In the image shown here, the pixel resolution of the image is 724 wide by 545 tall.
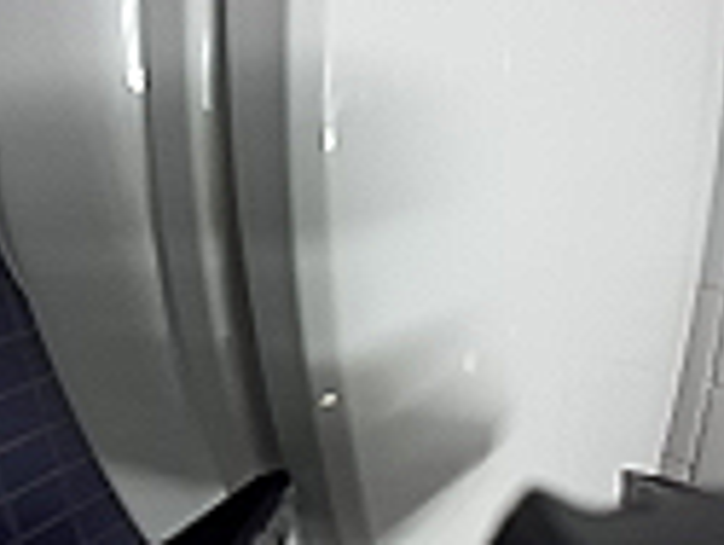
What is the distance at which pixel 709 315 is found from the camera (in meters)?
0.395

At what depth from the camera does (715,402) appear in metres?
0.406

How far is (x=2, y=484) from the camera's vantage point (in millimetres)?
498

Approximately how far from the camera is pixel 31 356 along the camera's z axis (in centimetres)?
49.9

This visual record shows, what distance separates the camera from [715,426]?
41.0 centimetres

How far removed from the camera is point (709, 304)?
394 millimetres

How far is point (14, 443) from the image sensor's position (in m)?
0.499

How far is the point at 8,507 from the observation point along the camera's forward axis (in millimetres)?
505
